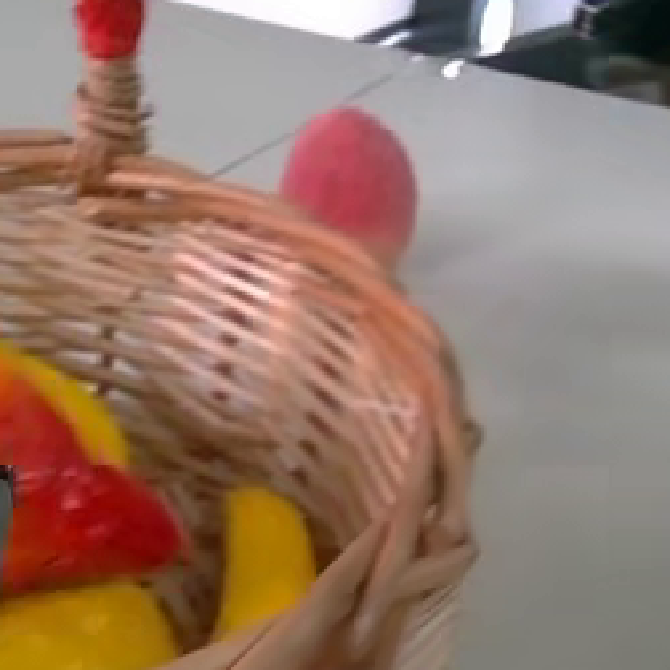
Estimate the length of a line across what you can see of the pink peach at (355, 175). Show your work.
Actual size ~ 5.9 cm
Endpoints: (295, 137), (417, 214)
Apparent size = sqrt((417 - 295)**2 + (214 - 137)**2) = 144 px
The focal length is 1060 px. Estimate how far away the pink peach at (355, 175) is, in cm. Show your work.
Distance from the camera = focal length * actual size / apparent size = 1060 * 5.9 / 144 = 43.4 cm
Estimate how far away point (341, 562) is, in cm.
13.8
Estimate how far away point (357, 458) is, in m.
0.24
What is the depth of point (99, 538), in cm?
20.1
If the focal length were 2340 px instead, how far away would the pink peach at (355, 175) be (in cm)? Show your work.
Distance from the camera = focal length * actual size / apparent size = 2340 * 5.9 / 144 = 95.9 cm
